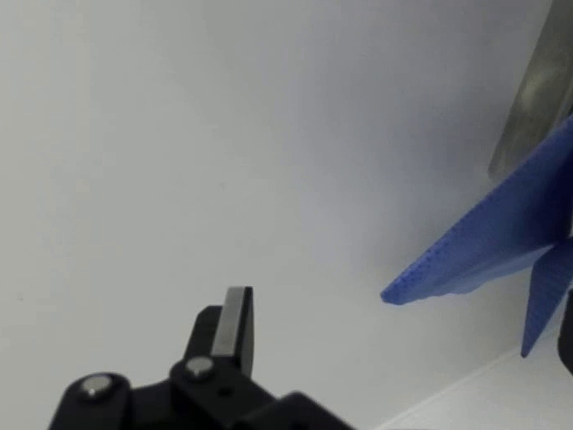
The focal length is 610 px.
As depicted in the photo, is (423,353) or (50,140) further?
(423,353)

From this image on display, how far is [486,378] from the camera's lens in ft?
1.886

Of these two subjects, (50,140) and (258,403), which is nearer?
(258,403)

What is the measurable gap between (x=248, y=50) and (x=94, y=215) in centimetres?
11.5

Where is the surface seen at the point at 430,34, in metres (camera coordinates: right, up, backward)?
(0.075, 0.093, -0.316)

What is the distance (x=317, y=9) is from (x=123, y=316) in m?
0.208

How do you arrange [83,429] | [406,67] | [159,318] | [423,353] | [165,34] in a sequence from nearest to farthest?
[83,429] < [165,34] < [406,67] < [159,318] < [423,353]

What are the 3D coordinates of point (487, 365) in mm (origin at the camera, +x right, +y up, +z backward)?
(193, -145, -572)

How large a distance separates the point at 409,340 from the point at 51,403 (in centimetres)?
27.4

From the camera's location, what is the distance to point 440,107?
1.142 ft

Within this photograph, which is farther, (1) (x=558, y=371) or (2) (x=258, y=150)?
(1) (x=558, y=371)

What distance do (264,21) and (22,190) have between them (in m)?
0.139

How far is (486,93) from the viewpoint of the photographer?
1.160 feet

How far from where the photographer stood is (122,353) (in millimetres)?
387

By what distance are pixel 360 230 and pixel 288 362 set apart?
0.128 metres

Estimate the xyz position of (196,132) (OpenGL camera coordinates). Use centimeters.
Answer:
(-4.5, 4.1, -30.6)

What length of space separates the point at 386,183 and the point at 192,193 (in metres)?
0.120

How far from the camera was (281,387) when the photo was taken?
1.550ft

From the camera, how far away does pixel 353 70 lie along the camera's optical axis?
314 millimetres

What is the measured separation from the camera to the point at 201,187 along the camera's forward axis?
327 mm

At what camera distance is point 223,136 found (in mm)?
312

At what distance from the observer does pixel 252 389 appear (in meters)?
0.109

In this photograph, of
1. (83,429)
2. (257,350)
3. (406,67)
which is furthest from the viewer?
(257,350)
